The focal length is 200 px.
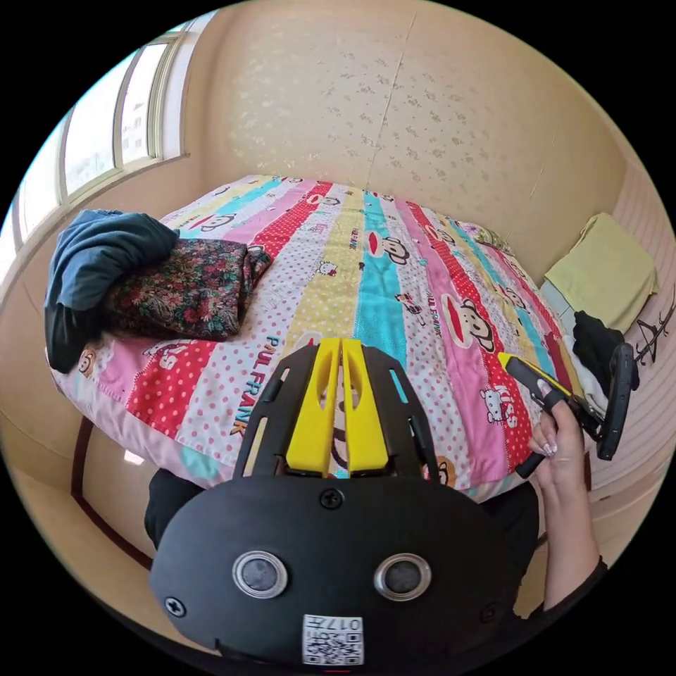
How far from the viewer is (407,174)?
1.02m

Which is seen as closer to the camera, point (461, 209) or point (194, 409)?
point (194, 409)

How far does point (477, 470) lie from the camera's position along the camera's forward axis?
0.24 meters

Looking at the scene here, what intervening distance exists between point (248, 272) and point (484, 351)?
22.80 inches

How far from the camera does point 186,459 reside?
191 millimetres

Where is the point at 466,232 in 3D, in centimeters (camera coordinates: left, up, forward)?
(-87.2, 78.1, 108.2)

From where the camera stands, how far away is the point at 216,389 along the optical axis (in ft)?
0.81

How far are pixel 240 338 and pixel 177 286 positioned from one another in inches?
6.49

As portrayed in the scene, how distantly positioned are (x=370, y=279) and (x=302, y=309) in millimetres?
210

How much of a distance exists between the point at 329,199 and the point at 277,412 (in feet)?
3.63

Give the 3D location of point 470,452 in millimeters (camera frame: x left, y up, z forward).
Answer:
(-216, -178, 261)

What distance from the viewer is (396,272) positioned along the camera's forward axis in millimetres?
541

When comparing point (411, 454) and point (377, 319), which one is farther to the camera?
point (377, 319)

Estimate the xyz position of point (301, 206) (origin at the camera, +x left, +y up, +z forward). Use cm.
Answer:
(17.5, 61.1, 74.1)

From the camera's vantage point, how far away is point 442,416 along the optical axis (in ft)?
0.97

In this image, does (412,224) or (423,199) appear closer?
(412,224)

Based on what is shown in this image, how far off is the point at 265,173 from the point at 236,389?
1.60 metres

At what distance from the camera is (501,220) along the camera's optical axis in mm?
1092

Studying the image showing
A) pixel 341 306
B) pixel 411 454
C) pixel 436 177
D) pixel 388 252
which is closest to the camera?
pixel 411 454

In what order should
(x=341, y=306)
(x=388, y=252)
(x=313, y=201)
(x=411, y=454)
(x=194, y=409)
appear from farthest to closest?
(x=313, y=201) → (x=388, y=252) → (x=341, y=306) → (x=194, y=409) → (x=411, y=454)

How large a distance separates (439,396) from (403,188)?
4.780ft

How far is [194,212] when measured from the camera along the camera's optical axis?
0.60m

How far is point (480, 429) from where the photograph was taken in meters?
0.29
